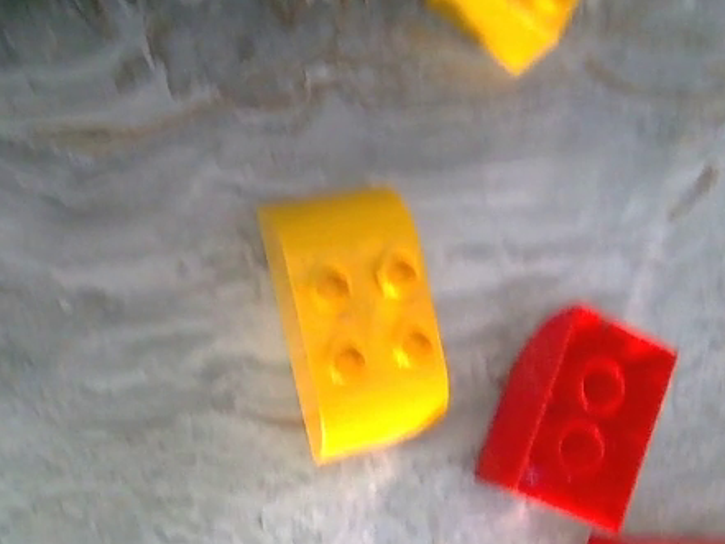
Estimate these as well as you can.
- If the robot was trying to centre the red brick at (576, 414), did its aim overshoot to the left?
= yes
- Say someone nudges the red brick at (576, 414) straight away from the middle of the picture. Would it slide left or right?
= right
- For a loop over y counting up from 0 in top-left-origin pixel coordinates, which is reached first, the yellow brick at (355, 321) or the red brick at (576, 414)?
= the yellow brick
- After mirroring the image top-to-bottom, which would appear higher, the red brick at (576, 414) or the yellow brick at (355, 321)?
= the red brick
